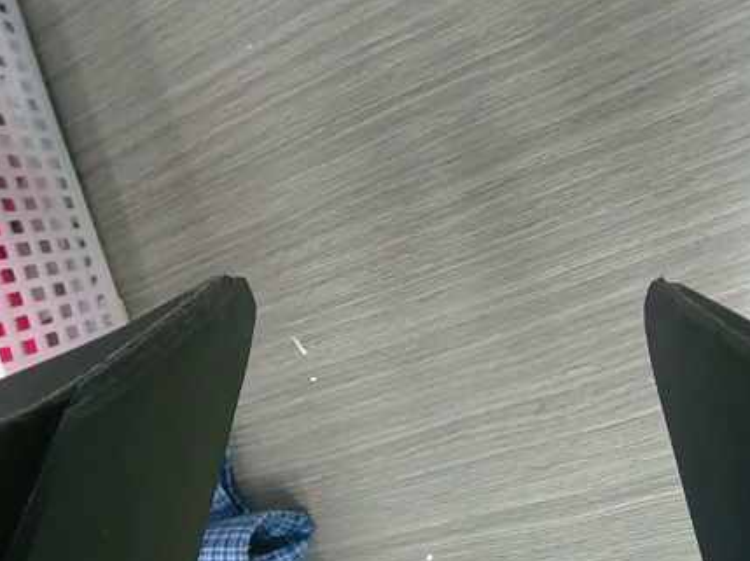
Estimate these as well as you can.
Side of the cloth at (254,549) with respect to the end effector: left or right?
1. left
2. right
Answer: 1
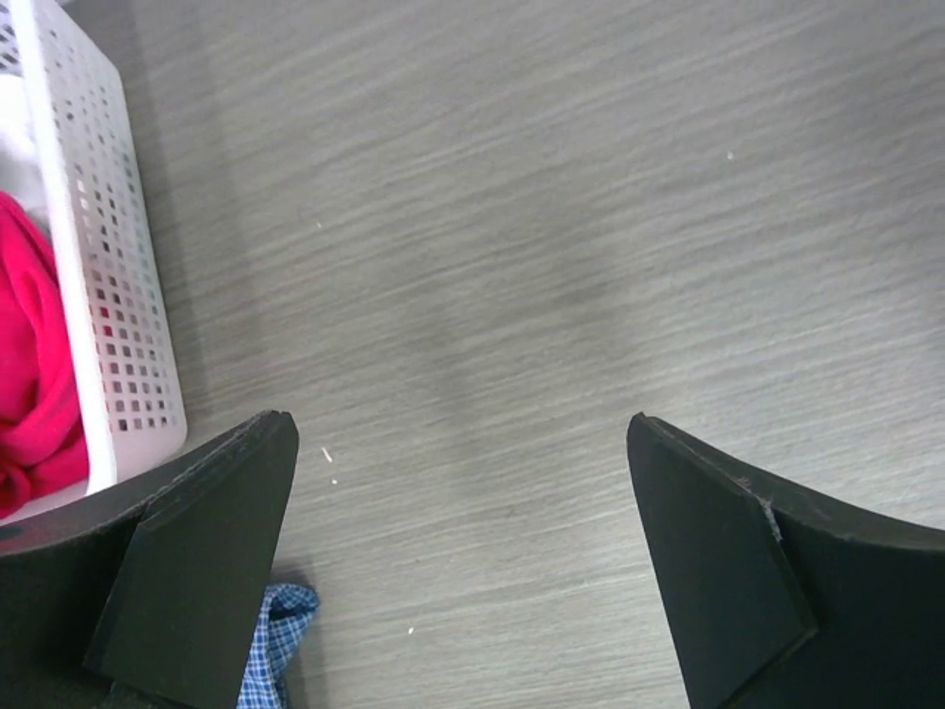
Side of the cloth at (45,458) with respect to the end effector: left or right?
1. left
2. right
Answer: 1
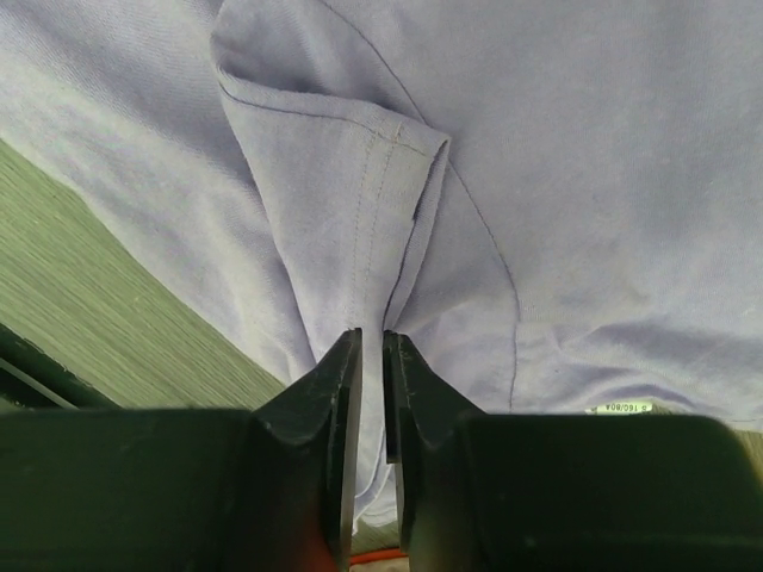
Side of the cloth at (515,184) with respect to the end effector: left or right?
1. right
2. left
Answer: 1
